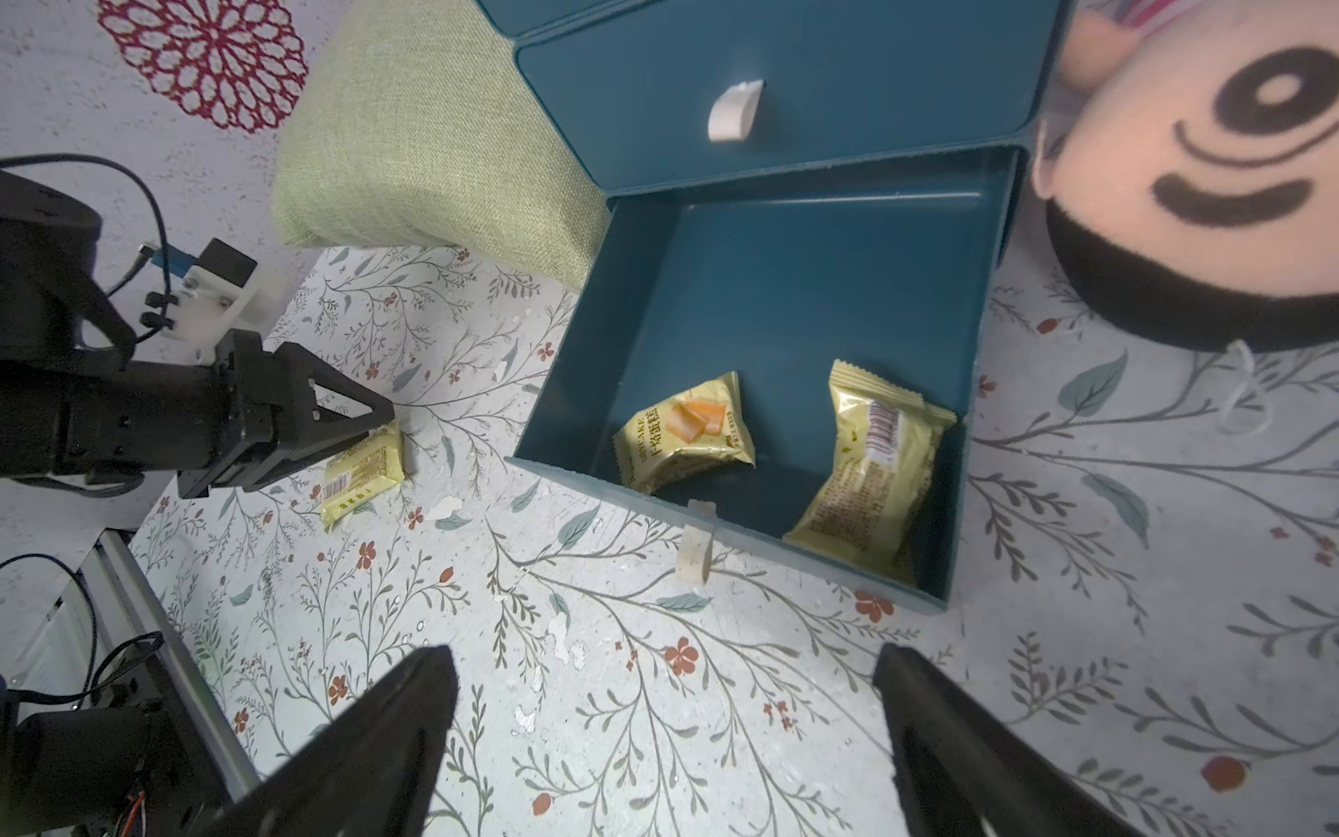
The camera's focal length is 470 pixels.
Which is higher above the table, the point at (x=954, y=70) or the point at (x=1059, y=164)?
point at (x=954, y=70)
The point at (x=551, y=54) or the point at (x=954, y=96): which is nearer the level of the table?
point at (x=954, y=96)
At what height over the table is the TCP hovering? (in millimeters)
129
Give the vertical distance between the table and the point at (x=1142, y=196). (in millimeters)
72
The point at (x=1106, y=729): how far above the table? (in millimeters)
0
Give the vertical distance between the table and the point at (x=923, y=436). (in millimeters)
32
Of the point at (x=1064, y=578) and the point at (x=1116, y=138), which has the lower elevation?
point at (x=1064, y=578)
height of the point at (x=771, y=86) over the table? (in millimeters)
116
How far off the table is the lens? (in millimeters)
228
